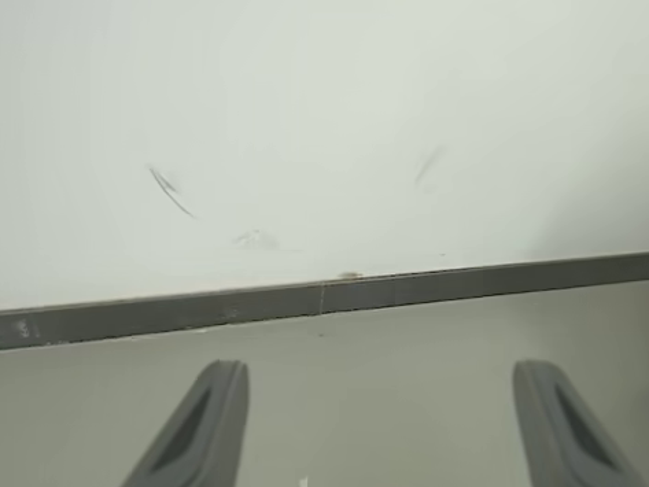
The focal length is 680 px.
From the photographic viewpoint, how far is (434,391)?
26.04 inches

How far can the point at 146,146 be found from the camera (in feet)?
1.99

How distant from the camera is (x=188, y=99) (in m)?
0.59

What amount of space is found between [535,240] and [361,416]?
304mm

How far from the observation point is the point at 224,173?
0.64m

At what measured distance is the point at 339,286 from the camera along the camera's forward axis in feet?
2.44

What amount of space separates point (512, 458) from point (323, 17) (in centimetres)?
42.5

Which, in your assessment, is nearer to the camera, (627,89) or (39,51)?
(39,51)

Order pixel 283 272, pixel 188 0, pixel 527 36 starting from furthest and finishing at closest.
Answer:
pixel 283 272 > pixel 527 36 > pixel 188 0

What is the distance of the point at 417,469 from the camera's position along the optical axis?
0.58 m

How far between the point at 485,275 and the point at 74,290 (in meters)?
0.44

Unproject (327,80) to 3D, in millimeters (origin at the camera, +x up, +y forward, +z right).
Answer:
(144, 605, 4)

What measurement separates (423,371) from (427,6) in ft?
1.15

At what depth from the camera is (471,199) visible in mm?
715

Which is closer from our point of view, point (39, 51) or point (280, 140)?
point (39, 51)

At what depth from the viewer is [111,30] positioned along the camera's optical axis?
21.51 inches

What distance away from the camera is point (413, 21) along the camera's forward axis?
589mm

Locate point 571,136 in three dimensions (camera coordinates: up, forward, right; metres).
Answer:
(0.113, 0.692, 0.260)

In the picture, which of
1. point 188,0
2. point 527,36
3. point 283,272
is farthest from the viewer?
point 283,272

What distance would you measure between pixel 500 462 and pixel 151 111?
0.43m

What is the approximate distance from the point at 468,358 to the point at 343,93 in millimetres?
305

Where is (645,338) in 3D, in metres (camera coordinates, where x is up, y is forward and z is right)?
(-0.109, 0.739, 0.371)

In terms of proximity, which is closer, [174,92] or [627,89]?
[174,92]
